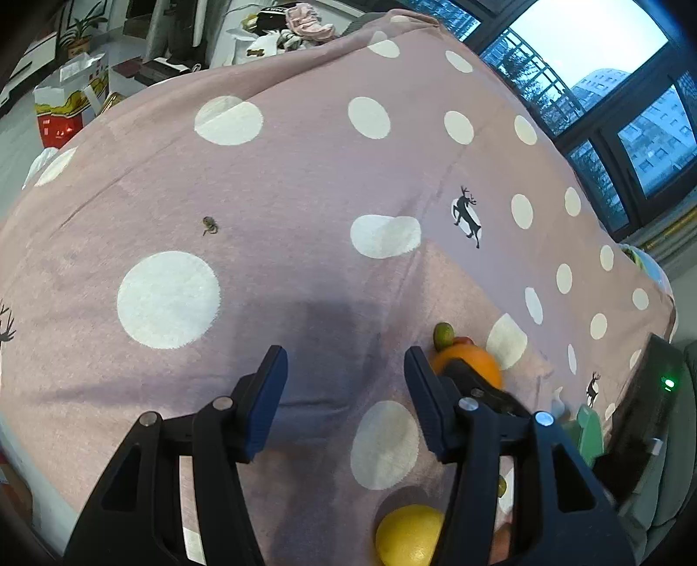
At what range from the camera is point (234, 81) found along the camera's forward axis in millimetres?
190

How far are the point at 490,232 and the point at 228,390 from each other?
1.320ft

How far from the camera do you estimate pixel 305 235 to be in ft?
0.684

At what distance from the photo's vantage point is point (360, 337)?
18.1 cm

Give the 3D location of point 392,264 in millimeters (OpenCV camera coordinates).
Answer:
(34, -17, 207)

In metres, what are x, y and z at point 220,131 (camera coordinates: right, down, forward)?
(-0.119, -0.143, 0.196)

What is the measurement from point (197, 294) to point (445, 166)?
370 millimetres

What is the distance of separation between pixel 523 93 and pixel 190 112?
1305mm

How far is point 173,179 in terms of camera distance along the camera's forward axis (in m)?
0.163

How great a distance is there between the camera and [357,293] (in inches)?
7.53

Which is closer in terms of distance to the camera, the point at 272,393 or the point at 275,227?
the point at 272,393

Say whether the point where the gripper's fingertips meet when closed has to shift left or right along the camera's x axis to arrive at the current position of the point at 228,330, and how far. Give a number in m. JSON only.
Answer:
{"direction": "left", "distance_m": 0.074}

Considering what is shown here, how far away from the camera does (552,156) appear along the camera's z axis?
40.9 cm

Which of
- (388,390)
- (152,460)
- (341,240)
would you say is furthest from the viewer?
(341,240)

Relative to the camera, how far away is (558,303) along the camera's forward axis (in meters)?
0.431

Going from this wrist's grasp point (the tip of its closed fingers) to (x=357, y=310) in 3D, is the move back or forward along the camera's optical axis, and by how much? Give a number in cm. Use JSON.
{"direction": "forward", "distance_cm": 5.3}

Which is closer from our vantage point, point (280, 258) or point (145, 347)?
point (145, 347)

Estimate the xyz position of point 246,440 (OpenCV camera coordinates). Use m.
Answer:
(-0.031, 0.047, 0.066)

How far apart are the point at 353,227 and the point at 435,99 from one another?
31.9 cm

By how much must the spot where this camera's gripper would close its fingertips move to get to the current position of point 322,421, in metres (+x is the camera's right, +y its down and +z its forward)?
(-0.016, 0.047, 0.015)

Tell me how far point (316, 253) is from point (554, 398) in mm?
416

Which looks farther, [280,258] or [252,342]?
[280,258]

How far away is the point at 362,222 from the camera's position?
0.247 meters

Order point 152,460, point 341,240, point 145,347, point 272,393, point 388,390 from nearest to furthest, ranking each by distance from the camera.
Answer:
point 152,460, point 272,393, point 145,347, point 388,390, point 341,240

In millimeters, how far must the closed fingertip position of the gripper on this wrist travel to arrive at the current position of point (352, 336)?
51

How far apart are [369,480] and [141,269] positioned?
20.5cm

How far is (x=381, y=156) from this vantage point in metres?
0.300
